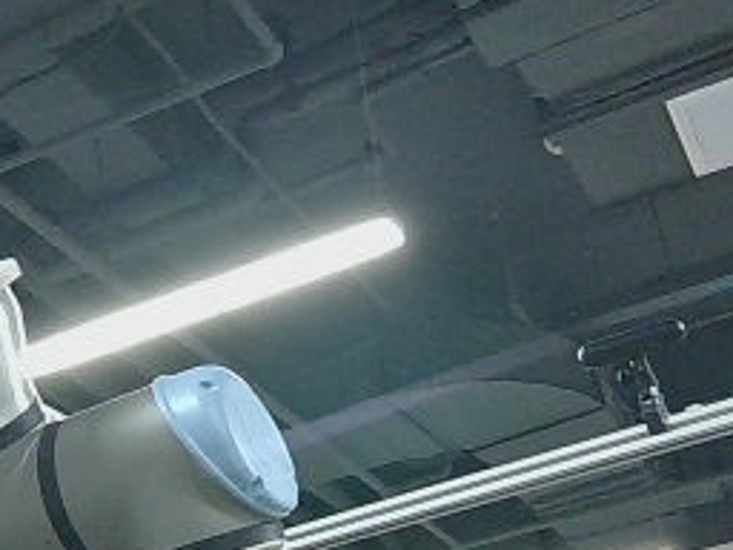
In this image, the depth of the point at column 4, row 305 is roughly 897 mm.
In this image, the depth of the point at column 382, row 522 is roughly 1638 mm.
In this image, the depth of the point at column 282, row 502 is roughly 885 mm.
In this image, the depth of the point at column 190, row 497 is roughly 858 mm.
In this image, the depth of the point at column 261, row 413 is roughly 938 mm.
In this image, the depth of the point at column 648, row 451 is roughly 1530 mm.
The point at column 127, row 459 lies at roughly 870 mm from the camera.
